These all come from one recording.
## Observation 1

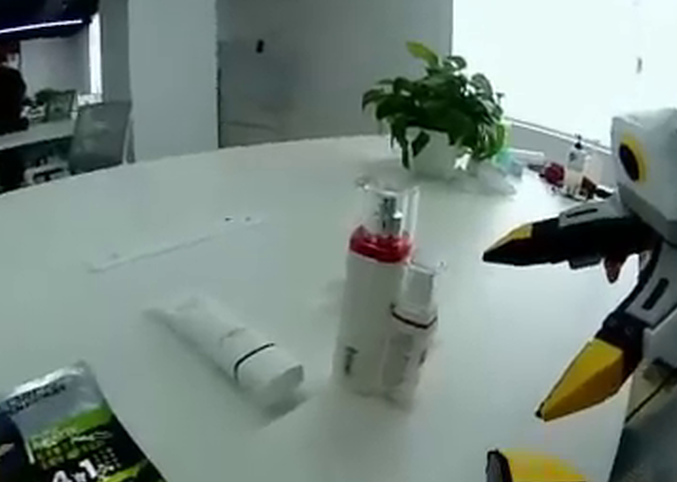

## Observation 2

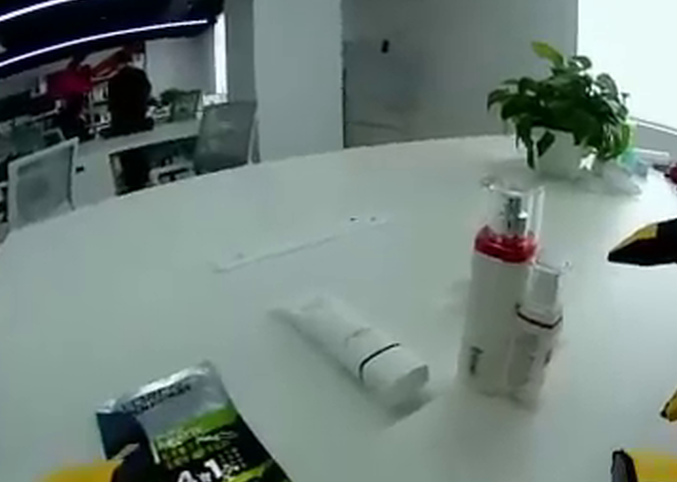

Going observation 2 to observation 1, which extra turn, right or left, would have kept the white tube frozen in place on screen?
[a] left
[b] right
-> [a]
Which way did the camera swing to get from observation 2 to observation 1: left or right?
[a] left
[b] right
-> [b]
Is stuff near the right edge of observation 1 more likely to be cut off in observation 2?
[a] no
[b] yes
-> [b]
